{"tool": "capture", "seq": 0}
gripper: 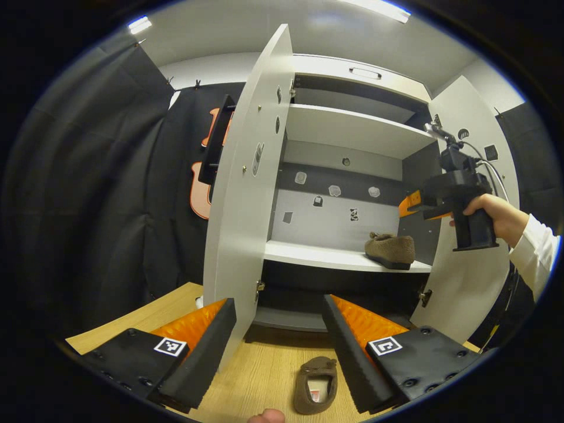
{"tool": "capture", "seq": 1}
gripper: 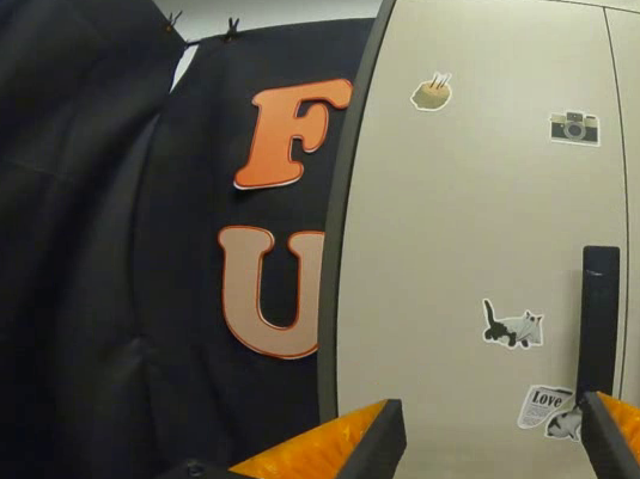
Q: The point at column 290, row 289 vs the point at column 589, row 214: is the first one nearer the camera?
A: No.
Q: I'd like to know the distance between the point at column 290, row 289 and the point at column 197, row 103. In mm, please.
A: The 3D distance between the point at column 290, row 289 and the point at column 197, row 103 comes to 742 mm.
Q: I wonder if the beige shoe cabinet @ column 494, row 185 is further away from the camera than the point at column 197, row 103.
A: No.
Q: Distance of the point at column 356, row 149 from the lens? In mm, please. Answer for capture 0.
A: In camera coordinates, the point at column 356, row 149 has a depth of 748 mm.
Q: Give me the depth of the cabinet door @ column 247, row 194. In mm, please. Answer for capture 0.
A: Relative to the camera, the cabinet door @ column 247, row 194 sits at a depth of 262 mm.
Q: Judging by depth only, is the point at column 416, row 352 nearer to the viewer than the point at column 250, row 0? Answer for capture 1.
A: Yes.
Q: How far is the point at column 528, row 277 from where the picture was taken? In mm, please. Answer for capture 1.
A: The distance between the lens and the point at column 528, row 277 is 287 mm.
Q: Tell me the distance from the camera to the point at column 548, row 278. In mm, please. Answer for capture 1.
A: Measured from the camera, the point at column 548, row 278 is 279 mm away.
